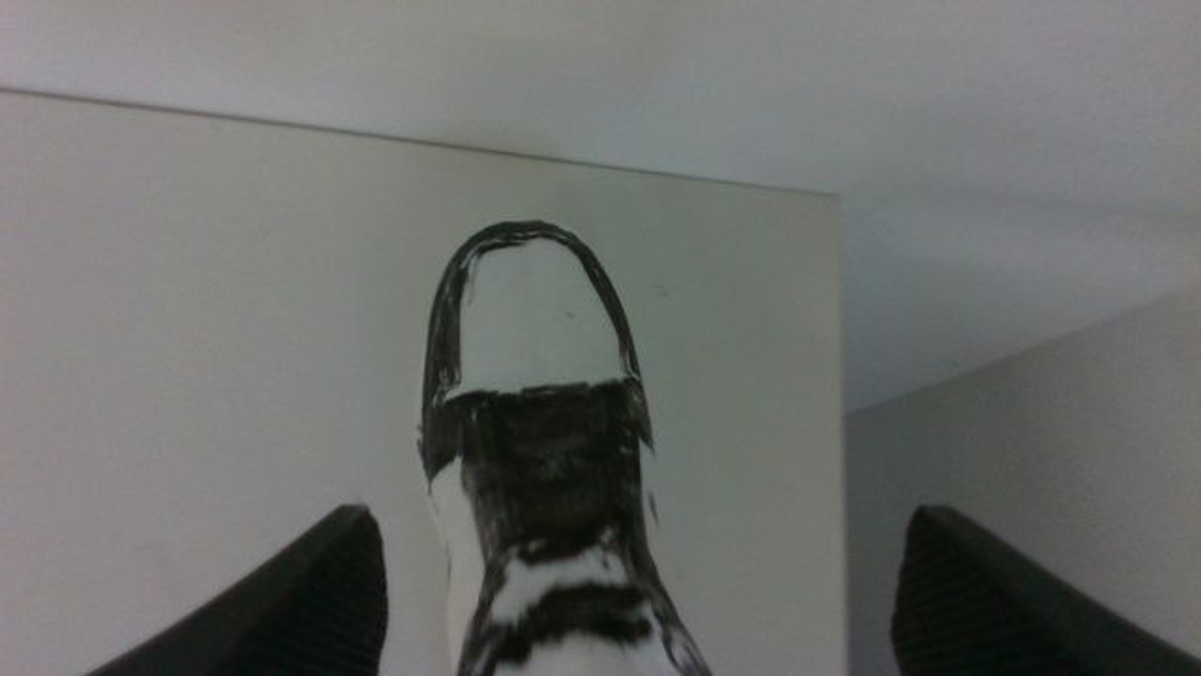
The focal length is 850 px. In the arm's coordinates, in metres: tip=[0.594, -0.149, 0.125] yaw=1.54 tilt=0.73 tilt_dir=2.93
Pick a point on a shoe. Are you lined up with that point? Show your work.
Shoe: at (541, 451)
Going straight down, the gripper lands at: (602, 591)
Gap right in the picture ≈ -0.010 m
Gap up in the picture ≈ 0.027 m
Picture right, in the arm's axes = (cos(yaw), sin(yaw)) = (cos(1.54), sin(1.54)) = (0.031, 1.000)
Picture up, in the arm's axes = (-sin(yaw), cos(yaw)) = (-1.000, 0.031)
Move = gap right × picture right + gap up × picture up = -0.010 × (0.031, 1.000) + 0.027 × (-1.000, 0.031) = (-0.027, -0.009) m
New position = tip + move = (0.594, -0.149) + (-0.027, -0.009) = (0.567, -0.158) m
Distance to move = √((-0.027)² + (-0.009)²) = 0.028 m
Lined up (within 0.02 m)? 0.028 ≥ 0.02, so no
